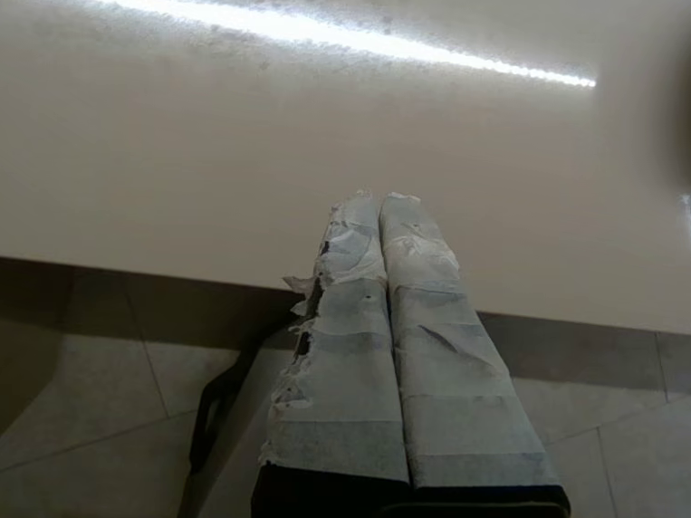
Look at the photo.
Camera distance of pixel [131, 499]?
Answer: 1.170 metres
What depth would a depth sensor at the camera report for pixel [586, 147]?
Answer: 0.289 metres
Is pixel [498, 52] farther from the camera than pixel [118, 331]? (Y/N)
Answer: N
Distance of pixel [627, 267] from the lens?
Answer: 0.305 metres
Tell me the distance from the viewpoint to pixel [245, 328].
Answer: 1.154 metres
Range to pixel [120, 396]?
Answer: 1.133 metres
